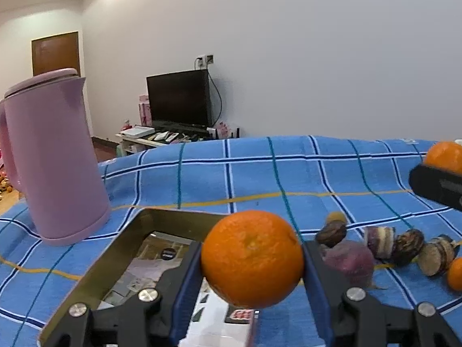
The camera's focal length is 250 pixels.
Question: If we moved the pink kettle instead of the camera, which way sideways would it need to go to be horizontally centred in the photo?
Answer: right

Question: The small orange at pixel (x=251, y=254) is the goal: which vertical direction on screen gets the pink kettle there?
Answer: down

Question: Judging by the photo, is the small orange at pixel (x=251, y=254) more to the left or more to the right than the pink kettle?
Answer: right

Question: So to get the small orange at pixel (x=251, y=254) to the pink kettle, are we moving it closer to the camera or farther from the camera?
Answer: farther

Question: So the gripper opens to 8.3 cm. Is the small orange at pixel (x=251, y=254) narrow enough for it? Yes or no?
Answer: Yes.

